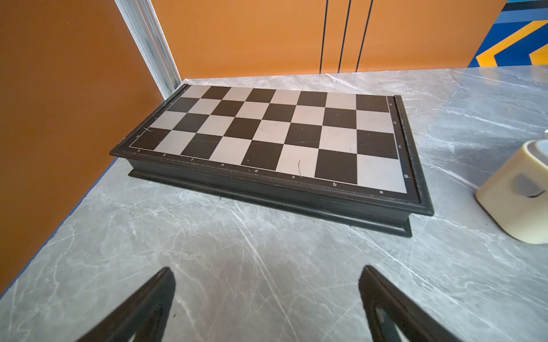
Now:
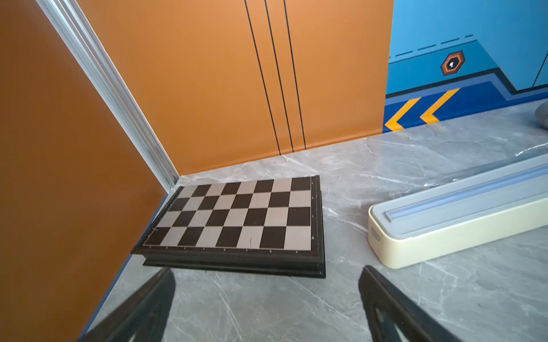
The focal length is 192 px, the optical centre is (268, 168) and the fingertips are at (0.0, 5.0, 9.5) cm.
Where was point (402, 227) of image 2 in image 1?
out of view
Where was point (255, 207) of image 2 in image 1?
[301, 122]
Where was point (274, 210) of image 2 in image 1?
[333, 130]
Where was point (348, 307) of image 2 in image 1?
[454, 287]
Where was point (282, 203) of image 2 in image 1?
[345, 123]
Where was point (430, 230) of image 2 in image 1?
out of view
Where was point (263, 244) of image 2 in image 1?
[320, 172]
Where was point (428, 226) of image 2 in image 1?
out of view
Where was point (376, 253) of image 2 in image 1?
[495, 216]
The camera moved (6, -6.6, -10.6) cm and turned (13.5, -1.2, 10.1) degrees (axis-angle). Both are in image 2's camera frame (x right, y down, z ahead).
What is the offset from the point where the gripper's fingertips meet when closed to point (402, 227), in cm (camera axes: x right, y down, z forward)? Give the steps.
In image 1: out of view, so can't triangulate
Depth by eye ≈ 21.4 cm
Right of the camera ≈ 15.0 cm
Down from the camera ≈ 6.3 cm
Offset = (right, down, depth) - fingertips = (15.0, 6.3, 21.4) - (0.0, 5.0, 9.5) = (15.0, 1.3, 11.9) cm
Would closing now pinch that exact spot? no
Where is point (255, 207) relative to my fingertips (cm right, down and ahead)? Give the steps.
In image 1: (301, 122)
Lens distortion: small
Without the rotation = (301, 122) rotated by (-13.5, 1.2, -10.1) degrees = (300, 163)
Disparity in x = 300 - 255 = 45 px
Pixels from centre = 300 - 268 = 32 px
Depth = (focal length × move right - pixels from centre × move ahead) / disparity = (192 × 6 - 32 × (-10.6)) / 45 = (1152 - (-339.2)) / 45 = 1491.2 / 45 = 33.1 cm
Right of the camera ≈ -2.3 cm
Down from the camera ≈ 6.3 cm
Offset = (right, down, depth) - fingertips = (-2.3, 6.3, 33.1) - (0.0, 5.0, 9.5) = (-2.3, 1.3, 23.6) cm
Would closing now pinch that exact spot? no
